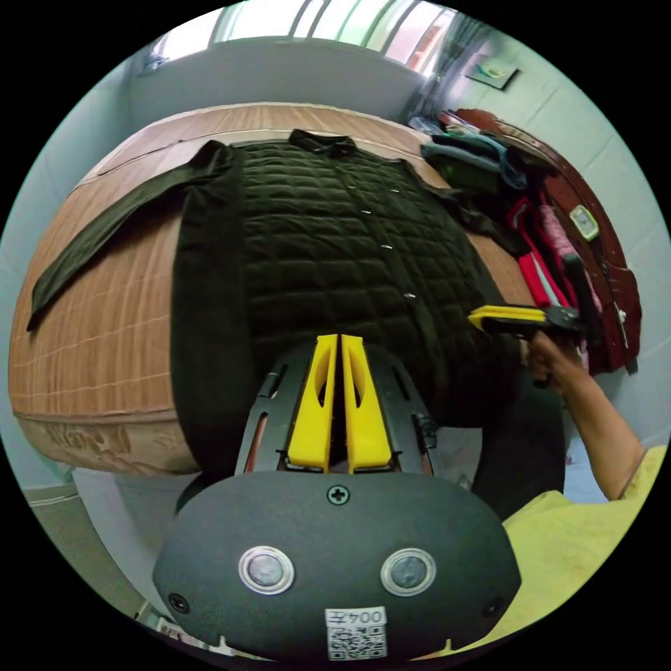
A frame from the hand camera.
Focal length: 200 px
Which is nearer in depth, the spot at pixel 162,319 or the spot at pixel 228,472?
the spot at pixel 228,472
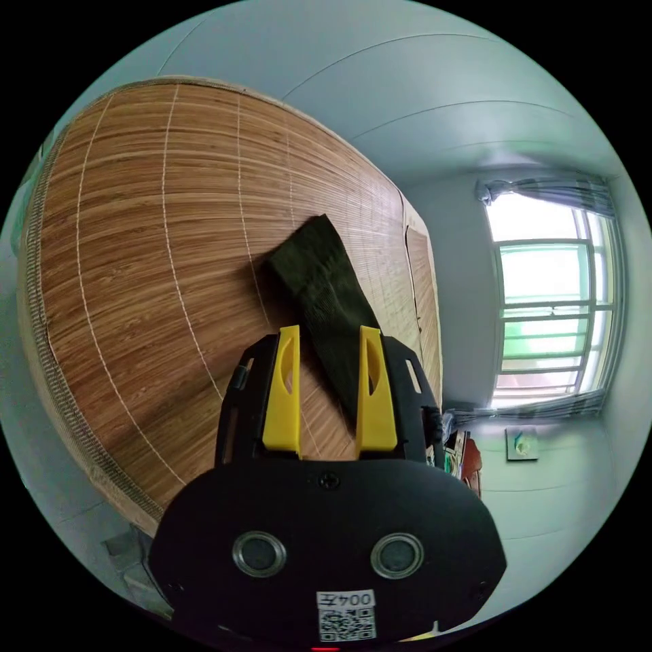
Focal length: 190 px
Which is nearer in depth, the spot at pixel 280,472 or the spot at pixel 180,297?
the spot at pixel 280,472
